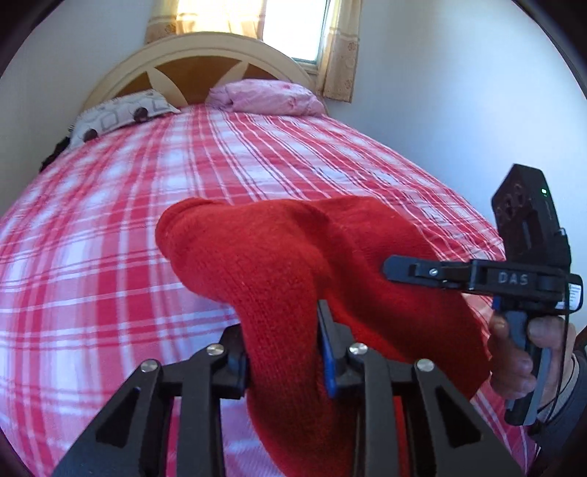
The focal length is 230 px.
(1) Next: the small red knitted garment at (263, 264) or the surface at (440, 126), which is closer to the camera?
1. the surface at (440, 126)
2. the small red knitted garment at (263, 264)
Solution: 2. the small red knitted garment at (263, 264)
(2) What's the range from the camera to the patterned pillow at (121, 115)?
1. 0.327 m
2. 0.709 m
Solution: 2. 0.709 m
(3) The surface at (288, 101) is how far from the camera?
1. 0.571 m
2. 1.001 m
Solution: 2. 1.001 m
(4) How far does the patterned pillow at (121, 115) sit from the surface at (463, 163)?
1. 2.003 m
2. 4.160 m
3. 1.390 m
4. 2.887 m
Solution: 1. 2.003 m
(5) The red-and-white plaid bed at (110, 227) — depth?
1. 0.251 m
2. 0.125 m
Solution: 1. 0.251 m
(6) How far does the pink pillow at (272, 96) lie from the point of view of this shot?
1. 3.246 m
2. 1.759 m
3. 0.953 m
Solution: 3. 0.953 m
